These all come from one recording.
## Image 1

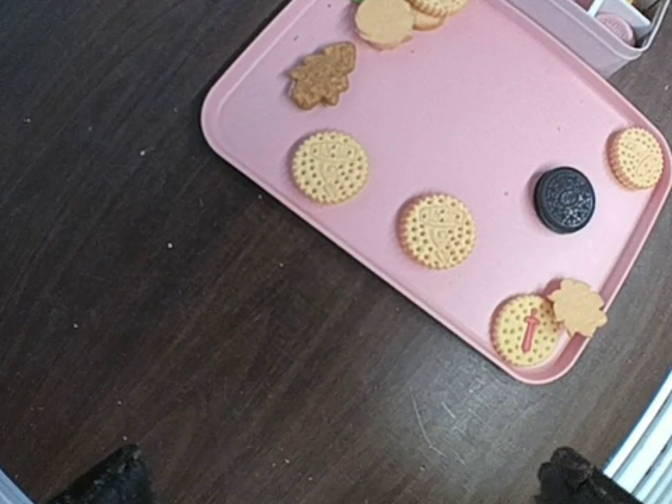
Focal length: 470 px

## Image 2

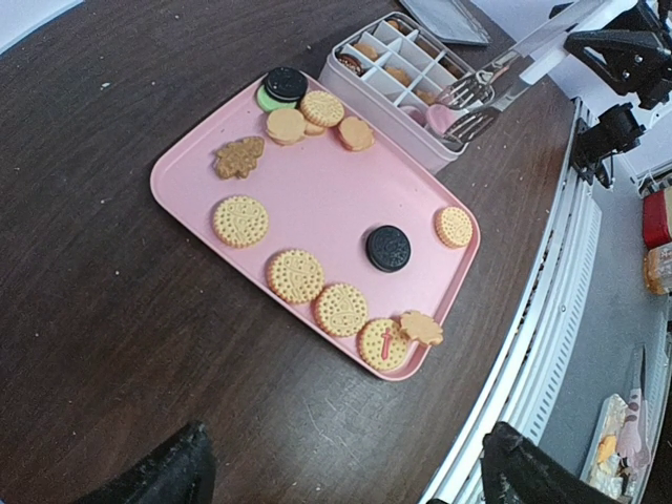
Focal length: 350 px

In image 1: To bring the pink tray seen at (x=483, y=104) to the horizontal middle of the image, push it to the left.
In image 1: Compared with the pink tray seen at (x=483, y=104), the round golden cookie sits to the left in the photo.
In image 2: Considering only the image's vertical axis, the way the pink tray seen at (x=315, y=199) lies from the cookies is up.
